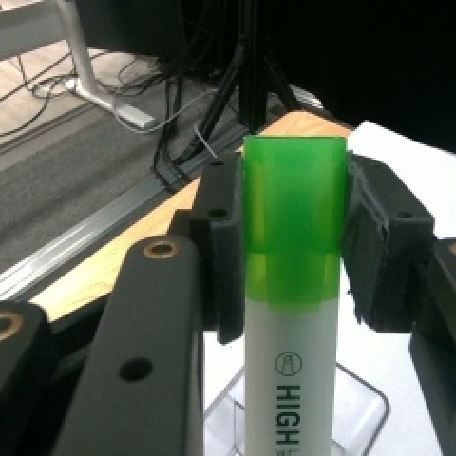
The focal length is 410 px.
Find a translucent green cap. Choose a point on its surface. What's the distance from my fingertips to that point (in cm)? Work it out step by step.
Where the fingertips would meet: at (282, 210), depth ~ 10.8 cm
Translucent green cap: at (295, 166), depth ~ 10.0 cm
Ahead = object depth - fingertip depth = 10.0 - 10.8 = -0.8 cm
Right of the fingertips ~ 0.3 cm
Down from the fingertips ~ -1.0 cm
Straight-line distance = sqrt(ahead**2 + right**2 + down**2) = sqrt((-0.8)**2 + 0.3**2 + (-1.0)**2) = 1.3 cm
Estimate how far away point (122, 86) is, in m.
1.846
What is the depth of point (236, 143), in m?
1.632
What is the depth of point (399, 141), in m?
0.483
